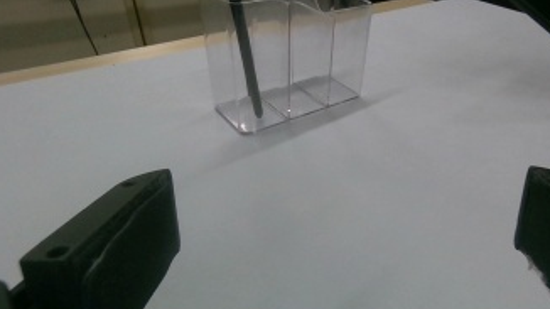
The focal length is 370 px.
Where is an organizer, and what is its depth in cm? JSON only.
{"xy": [306, 19], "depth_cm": 26.4}
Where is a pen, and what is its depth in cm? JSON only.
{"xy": [247, 70], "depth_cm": 25.7}
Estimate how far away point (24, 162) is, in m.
0.254
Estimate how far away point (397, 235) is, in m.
0.215
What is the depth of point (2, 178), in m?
0.241
